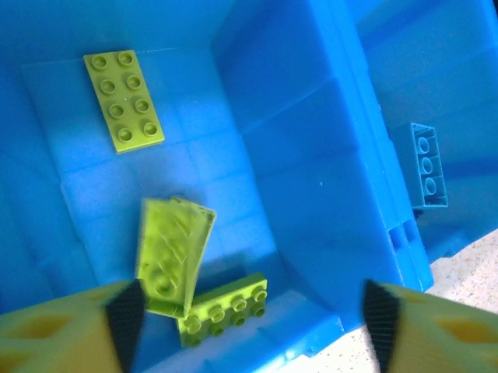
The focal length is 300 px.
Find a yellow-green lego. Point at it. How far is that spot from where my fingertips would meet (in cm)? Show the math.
Where the fingertips would meet: at (253, 297), depth ≈ 9.3 cm
Yellow-green lego: at (114, 71), depth ≈ 19.1 cm
Forward = object depth − fingertip depth = 19.1 − 9.3 = 9.8 cm
Right of the fingertips ≈ -8.7 cm
Down from the fingertips ≈ -10.7 cm
Total distance = √(forward² + right² + down²) = √(9.8² + (-8.7)² + (-10.7)²) = 16.9 cm
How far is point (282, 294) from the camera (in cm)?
23.3
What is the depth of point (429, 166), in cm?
24.3
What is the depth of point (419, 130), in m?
0.24
